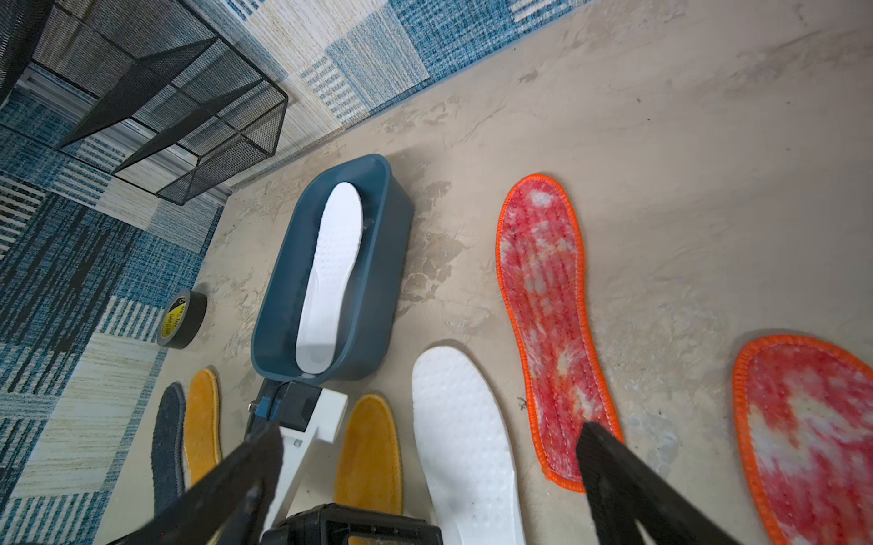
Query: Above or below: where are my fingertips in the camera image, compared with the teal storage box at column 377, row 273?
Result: below
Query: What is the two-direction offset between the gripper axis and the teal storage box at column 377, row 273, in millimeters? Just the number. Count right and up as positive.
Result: (-57, -55)
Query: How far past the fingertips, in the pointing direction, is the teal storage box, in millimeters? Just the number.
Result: 216
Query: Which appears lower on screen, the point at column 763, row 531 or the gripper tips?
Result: the point at column 763, row 531
